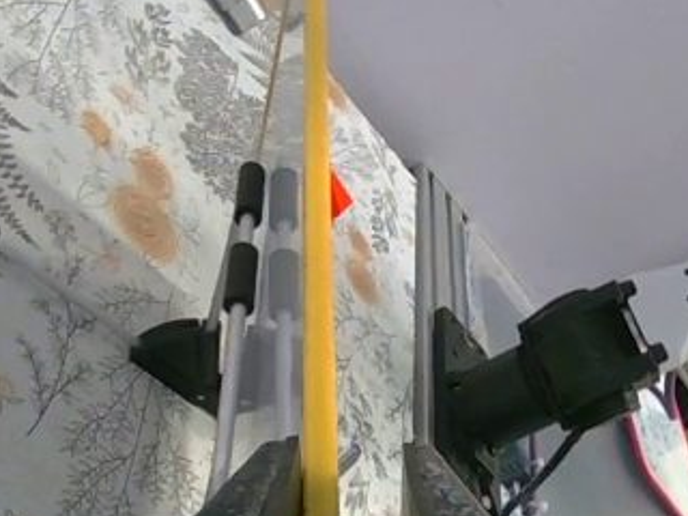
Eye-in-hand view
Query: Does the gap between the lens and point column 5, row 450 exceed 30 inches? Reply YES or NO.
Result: NO
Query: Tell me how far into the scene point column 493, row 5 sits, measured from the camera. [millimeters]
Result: About 825 millimeters
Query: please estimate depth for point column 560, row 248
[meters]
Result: About 0.970 meters
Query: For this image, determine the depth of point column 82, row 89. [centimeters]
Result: About 49.3 centimeters
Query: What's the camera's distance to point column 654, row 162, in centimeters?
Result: About 90.7 centimeters
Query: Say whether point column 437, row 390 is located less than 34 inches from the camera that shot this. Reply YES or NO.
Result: YES
